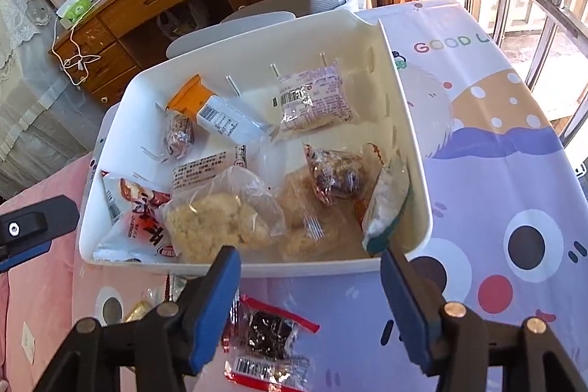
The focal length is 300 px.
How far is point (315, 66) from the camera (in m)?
0.328
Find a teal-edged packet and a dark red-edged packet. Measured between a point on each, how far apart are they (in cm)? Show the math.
Teal-edged packet: pixel (387, 204), depth ≈ 19.1 cm
Dark red-edged packet: pixel (267, 349), depth ≈ 20.8 cm
Gap across the image ≈ 14.9 cm
Depth gap = 20.8 - 19.1 = 1.7 cm
Straight-line distance = √(gap across the image² + depth gap²) = √(14.9² + 1.7²) = 15.0 cm
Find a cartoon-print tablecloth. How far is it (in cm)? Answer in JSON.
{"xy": [502, 180], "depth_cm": 23.2}
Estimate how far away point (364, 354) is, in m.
0.203
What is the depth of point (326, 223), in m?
0.225
